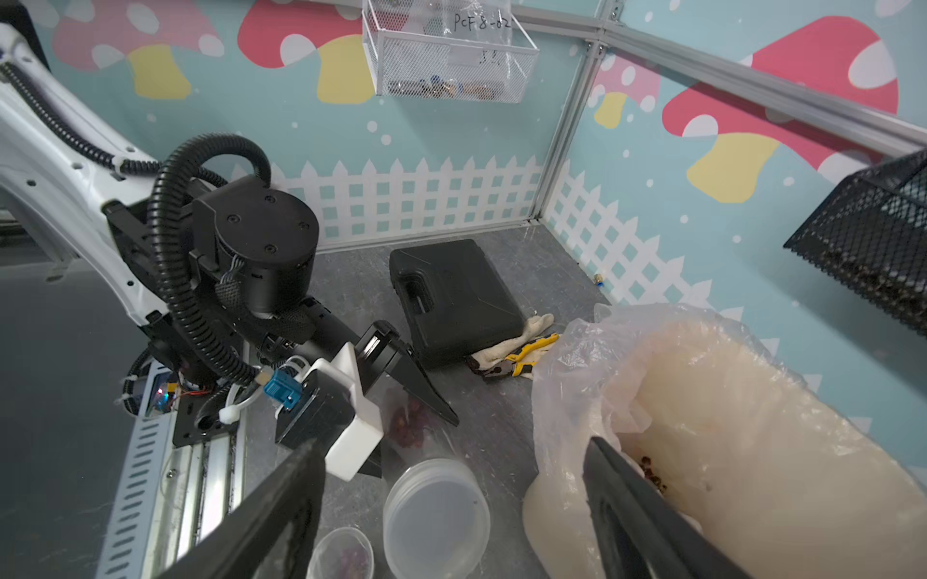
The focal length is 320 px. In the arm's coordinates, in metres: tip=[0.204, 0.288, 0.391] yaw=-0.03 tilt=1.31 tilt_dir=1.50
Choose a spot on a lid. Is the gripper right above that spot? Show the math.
Lid: at (436, 511)
Spot straight below the gripper: (425, 548)
Error right in the image ≈ 0.004 m
Error up in the image ≈ 0.012 m
Image right, in the arm's axes = (cos(yaw), sin(yaw)) = (cos(-0.03), sin(-0.03)) = (1.000, -0.030)
Image up, in the arm's axes = (-sin(yaw), cos(yaw)) = (0.030, 1.000)
Move = error right × image right + error up × image up = 0.004 × (1.000, -0.030) + 0.012 × (0.030, 1.000) = (0.004, 0.012) m
Goal = tip + move = (0.204, 0.288) + (0.004, 0.012) = (0.208, 0.300) m
Distance to move = √(0.004² + 0.012²) = 0.013 m
Lined up (within 0.02 m)? 0.013 < 0.02, so yes
